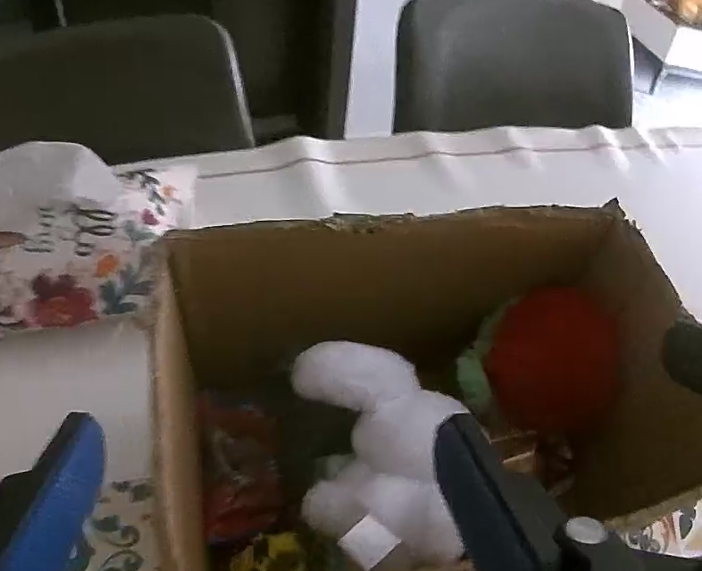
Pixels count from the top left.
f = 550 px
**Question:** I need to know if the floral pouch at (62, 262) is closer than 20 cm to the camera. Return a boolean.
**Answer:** false

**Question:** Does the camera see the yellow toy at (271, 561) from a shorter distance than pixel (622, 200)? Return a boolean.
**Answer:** true

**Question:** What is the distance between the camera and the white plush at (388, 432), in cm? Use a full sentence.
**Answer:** From where the picture was taken, the white plush at (388, 432) is about 22.6 cm away.

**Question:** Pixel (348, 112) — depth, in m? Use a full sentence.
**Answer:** From where the picture was taken, pixel (348, 112) is about 1.498 m away.

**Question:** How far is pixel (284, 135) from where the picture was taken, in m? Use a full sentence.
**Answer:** The estimated depth of pixel (284, 135) from the camera is 1.696 m.

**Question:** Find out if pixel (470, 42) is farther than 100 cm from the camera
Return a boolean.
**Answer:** false

